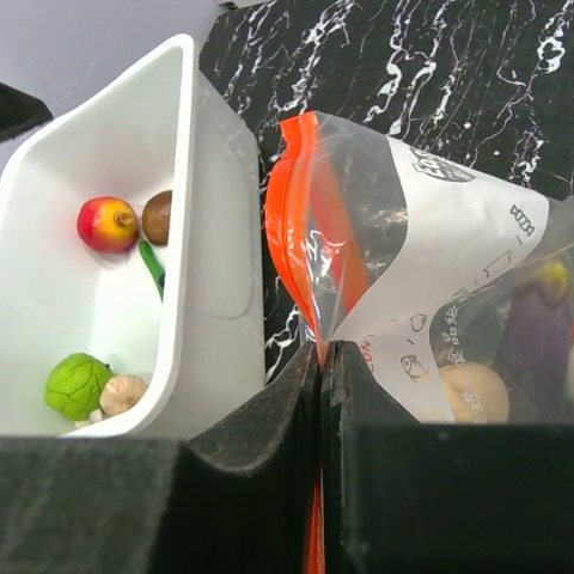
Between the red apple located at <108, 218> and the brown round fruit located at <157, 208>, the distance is 6.3 cm.
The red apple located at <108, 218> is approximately 7.2 cm in width.
